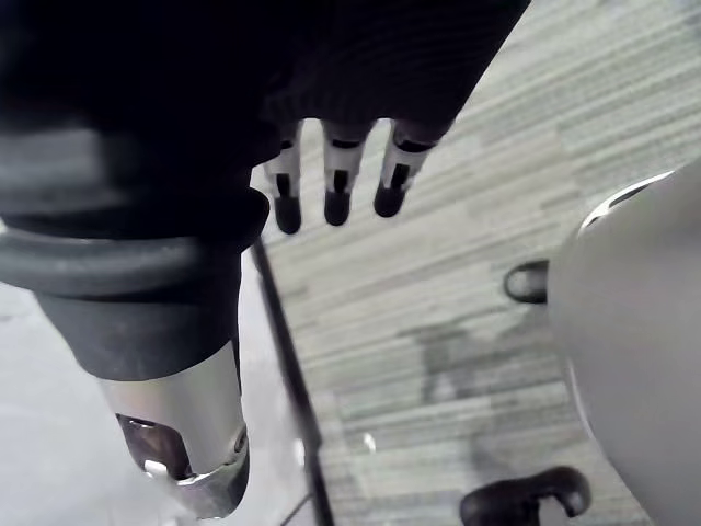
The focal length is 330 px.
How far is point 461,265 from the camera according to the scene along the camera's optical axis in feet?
1.82

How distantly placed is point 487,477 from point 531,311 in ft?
0.89

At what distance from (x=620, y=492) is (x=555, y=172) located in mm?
464

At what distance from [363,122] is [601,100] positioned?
593mm

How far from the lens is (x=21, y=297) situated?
1.009 feet

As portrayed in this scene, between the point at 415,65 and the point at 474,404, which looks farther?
the point at 474,404

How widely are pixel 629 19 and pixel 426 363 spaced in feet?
1.99

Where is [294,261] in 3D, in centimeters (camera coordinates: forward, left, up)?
(68.8, 9.9, 2.6)

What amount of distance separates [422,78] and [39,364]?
15.69 inches

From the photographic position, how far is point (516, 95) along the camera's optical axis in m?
0.53

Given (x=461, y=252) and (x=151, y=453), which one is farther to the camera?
(x=461, y=252)

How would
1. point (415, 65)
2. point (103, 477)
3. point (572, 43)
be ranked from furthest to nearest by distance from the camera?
point (572, 43) > point (103, 477) > point (415, 65)

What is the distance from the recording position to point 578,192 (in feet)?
1.60

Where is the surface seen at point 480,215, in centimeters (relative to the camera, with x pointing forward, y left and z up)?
(54.5, -22.7, 9.6)

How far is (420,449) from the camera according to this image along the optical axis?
57.5 cm

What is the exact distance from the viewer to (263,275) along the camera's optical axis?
674 mm

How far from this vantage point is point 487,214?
1.773 ft

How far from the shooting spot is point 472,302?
547 millimetres

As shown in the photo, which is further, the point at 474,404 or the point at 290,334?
the point at 290,334

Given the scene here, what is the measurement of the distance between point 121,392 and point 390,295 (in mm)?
554

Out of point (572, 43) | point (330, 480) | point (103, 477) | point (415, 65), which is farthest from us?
point (330, 480)

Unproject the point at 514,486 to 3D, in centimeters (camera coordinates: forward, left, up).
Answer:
(51.2, -26.6, -32.7)

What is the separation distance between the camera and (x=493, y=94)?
0.54 metres
